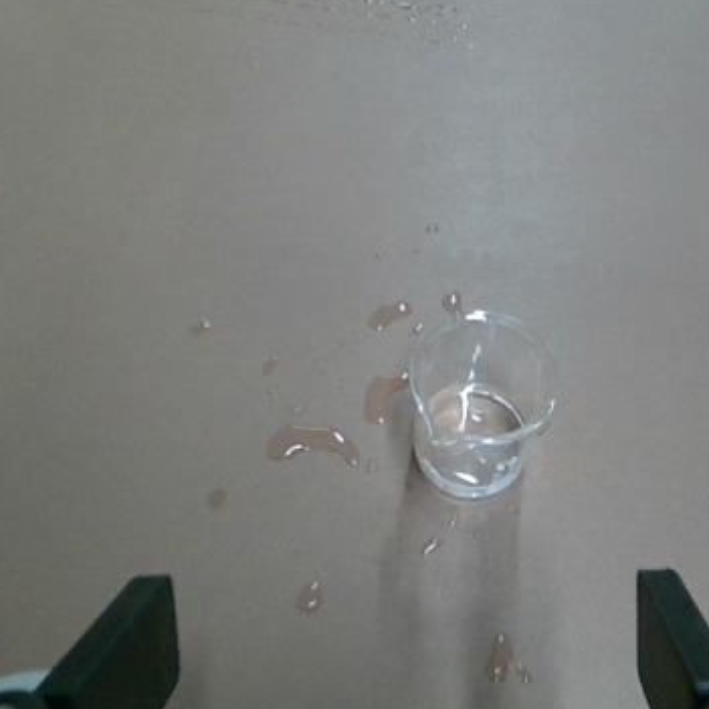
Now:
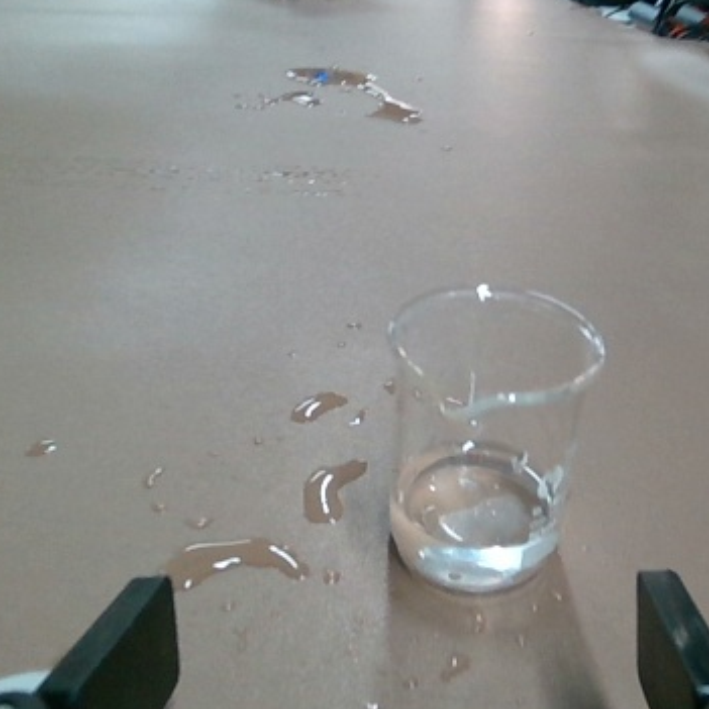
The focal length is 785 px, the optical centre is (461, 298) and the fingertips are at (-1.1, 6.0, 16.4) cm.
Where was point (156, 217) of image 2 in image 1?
[291, 67]
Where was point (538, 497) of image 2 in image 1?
[512, 446]
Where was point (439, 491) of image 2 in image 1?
[450, 417]
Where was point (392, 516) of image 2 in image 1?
[415, 430]
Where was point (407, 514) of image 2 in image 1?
[424, 432]
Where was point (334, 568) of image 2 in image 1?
[375, 460]
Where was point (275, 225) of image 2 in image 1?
[391, 86]
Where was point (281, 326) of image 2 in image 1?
[377, 221]
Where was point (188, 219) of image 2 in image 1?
[318, 72]
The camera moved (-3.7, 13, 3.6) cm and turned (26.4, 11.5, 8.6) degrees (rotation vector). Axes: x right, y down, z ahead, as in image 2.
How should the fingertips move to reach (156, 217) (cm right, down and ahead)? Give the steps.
In image 1: (291, 67)
Lens distortion: small
Without the rotation = (291, 67) rotated by (-26.4, -11.5, -8.6) degrees = (112, 475)
Shift in y = 475 − 217 = 258 px
Pixels from centre = 475 − 298 = 177 px
Depth = (focal length × move down − pixels from centre × move ahead) / shift = (785 × 13 − 177 × 3.6) / 258 = (10205 − 637.2) / 258 = 9567.8 / 258 = 37.1 cm
Right of the camera = (x − centre x) × depth / focal length = (156 − 461) × 37.1 / 785 = -14.4 cm
Down from the camera = (y − centre y) × depth / focal length = (217 − 298) × 37.1 / 785 = -3.8 cm
Offset = (right, down, depth) − fingertips = (-14.4, -3.8, 37.1) − (-1.1, 6.0, 16.4) = (-13.3, -9.8, 20.7) cm
Would the fingertips close on that exact spot? no
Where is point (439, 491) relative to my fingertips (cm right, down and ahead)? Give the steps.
In image 1: (450, 417)
Lens distortion: small
Without the rotation = (450, 417) rotated by (-26.4, -11.5, -8.6) degrees = (322, 871)
Shift in y = 871 − 491 = 380 px
Pixels from centre = 871 − 298 = 573 px
Depth = (focal length × move down − pixels from centre × move ahead) / shift = (785 × 13 − 573 × 3.6) / 380 = (10205 − 2062.8) / 380 = 8142.2 / 380 = 21.4 cm
Right of the camera = (x − centre x) × depth / focal length = (439 − 461) × 21.4 / 785 = -0.6 cm
Down from the camera = (y − centre y) × depth / focal length = (491 − 298) × 21.4 / 785 = 5.3 cm
Offset = (right, down, depth) − fingertips = (-0.6, 5.3, 21.4) − (-1.1, 6.0, 16.4) = (0.5, -0.7, 5.0) cm
Would the fingertips close on that exact spot? no
